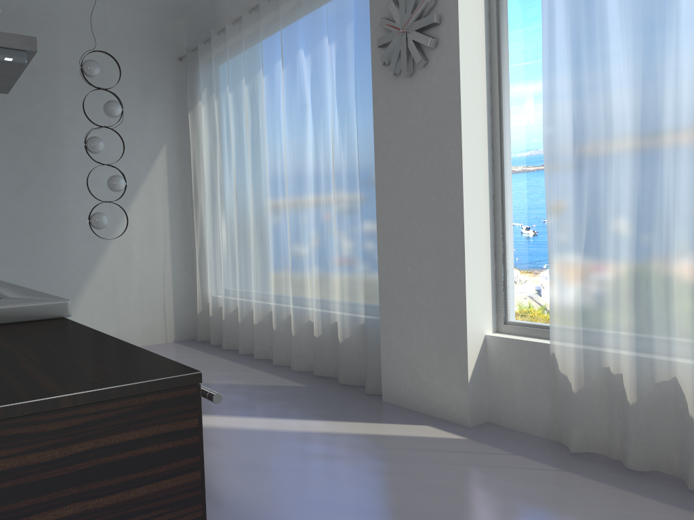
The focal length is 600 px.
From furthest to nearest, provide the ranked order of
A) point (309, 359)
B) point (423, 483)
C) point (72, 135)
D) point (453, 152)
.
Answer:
point (72, 135) > point (309, 359) > point (453, 152) > point (423, 483)

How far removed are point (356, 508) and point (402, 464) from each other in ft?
1.62

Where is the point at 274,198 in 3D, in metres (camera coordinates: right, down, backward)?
(-0.60, -0.51, -5.04)

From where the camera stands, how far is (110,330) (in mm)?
6137

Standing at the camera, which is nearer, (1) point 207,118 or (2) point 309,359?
(2) point 309,359

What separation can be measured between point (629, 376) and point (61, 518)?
2371 millimetres

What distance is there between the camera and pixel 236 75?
5.50 metres

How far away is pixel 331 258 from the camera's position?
449 cm

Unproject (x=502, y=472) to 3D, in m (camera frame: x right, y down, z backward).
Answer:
(0.70, 0.95, -2.70)

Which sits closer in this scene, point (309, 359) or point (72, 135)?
point (309, 359)

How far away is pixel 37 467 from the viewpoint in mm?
908

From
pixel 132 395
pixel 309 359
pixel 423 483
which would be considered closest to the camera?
pixel 132 395

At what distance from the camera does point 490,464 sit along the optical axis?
2.80m

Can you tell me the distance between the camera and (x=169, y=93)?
255 inches

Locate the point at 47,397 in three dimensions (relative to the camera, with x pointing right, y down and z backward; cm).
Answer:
(-46, 21, -92)

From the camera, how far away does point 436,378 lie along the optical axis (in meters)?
3.52

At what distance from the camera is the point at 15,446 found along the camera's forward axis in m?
0.89

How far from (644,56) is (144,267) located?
5185 millimetres

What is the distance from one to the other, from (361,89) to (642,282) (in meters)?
2.23

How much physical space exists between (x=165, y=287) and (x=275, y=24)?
303 cm

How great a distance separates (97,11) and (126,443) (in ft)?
20.2

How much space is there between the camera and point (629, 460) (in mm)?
2635

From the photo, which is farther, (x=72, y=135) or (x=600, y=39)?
(x=72, y=135)
